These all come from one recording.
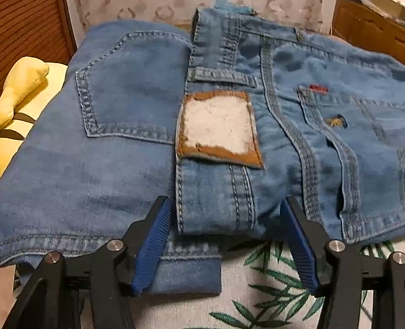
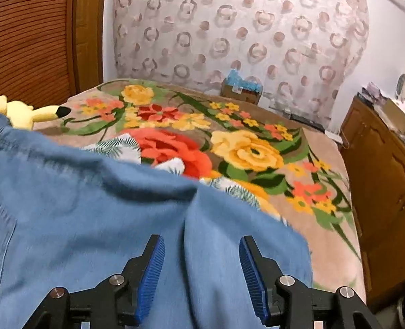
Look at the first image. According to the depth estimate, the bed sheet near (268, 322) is 4.1 inches from the camera.
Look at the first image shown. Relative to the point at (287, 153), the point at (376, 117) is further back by 1.4 inches.
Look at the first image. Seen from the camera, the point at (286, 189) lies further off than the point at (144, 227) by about 1.4 inches.
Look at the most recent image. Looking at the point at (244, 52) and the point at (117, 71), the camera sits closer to the point at (244, 52).
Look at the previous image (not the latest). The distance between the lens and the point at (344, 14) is 51.7 inches.
